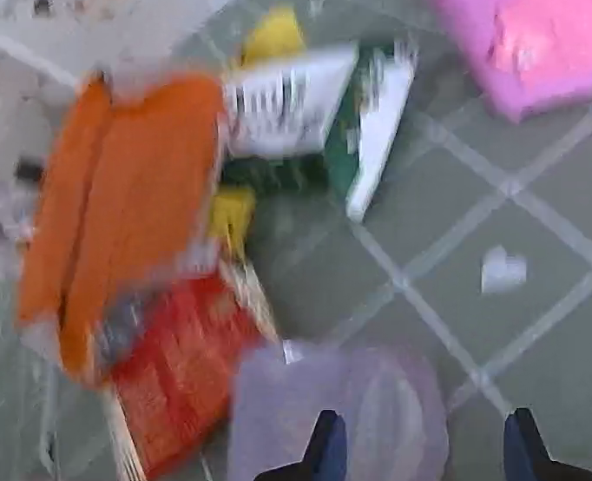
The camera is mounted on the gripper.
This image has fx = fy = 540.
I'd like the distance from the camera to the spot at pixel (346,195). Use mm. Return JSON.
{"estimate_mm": 203}
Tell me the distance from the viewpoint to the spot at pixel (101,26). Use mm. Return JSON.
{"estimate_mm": 560}
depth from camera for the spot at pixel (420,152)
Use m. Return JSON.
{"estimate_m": 0.216}
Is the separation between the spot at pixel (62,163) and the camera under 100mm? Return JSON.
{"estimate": false}
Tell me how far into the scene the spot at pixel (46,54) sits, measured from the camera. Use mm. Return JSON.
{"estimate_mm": 494}
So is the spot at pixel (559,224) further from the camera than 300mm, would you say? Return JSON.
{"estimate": false}
